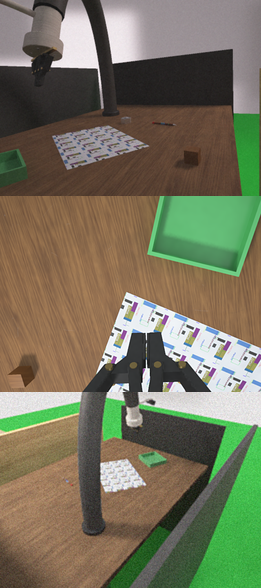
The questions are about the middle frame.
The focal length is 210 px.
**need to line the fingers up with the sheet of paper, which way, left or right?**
Right

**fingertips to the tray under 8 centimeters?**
No

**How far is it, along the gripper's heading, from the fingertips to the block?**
Approx. 12.7 centimeters

